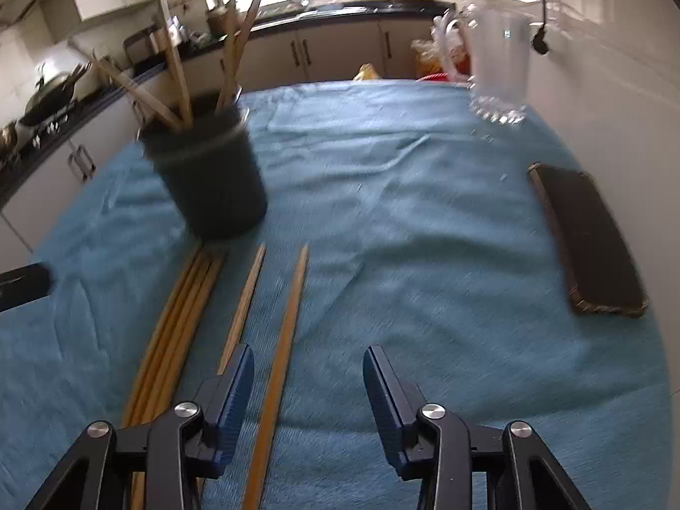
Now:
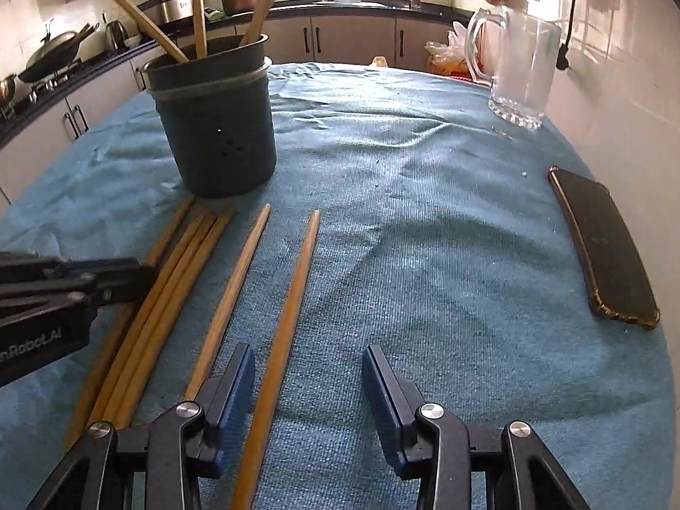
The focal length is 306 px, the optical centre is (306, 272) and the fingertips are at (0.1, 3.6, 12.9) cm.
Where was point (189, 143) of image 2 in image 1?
[187, 197]
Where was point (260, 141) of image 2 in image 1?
[249, 188]
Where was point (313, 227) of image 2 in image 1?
[302, 262]
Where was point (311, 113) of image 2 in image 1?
[299, 143]
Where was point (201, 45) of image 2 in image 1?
[184, 107]
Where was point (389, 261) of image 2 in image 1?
[370, 285]
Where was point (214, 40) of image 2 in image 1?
[196, 97]
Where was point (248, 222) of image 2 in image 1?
[246, 263]
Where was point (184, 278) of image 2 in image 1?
[189, 320]
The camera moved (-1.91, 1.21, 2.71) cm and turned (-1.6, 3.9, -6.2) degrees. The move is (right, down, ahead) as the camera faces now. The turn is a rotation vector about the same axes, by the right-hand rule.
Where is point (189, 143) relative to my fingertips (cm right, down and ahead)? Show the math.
In image 1: (187, 197)
Lens distortion: too large to triangulate
Estimated depth ≈ 17.0 cm
Right of the camera ≈ -7.4 cm
Down from the camera ≈ -8.2 cm
Offset = (right, down, depth) - fingertips = (-7.4, -8.2, 17.0) - (0.1, 3.6, 12.9) = (-7.5, -11.8, 4.1) cm
Between the fingers? no
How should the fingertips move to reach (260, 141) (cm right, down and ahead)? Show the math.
In image 1: (249, 188)
Lens distortion: too large to triangulate
Estimated depth ≈ 18.9 cm
Right of the camera ≈ -3.1 cm
Down from the camera ≈ -8.7 cm
Offset = (right, down, depth) - fingertips = (-3.1, -8.7, 18.9) - (0.1, 3.6, 12.9) = (-3.2, -12.3, 6.0) cm
Between the fingers? no
